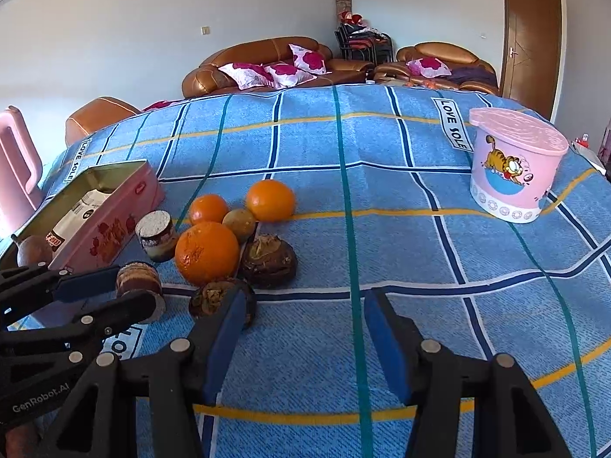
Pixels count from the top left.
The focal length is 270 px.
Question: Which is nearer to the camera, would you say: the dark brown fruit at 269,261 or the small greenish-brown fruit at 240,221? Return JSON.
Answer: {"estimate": "dark brown fruit"}

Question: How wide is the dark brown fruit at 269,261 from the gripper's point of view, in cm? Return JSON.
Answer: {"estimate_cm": 3.7}

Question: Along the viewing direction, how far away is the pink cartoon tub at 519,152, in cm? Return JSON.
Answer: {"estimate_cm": 15.5}

